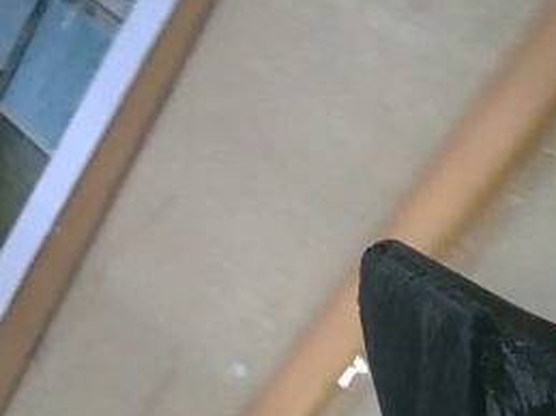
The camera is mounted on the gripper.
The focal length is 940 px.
**Hey, which is nearer the camera, the spot at (121, 204) or the spot at (522, 43)?**
The spot at (522, 43)

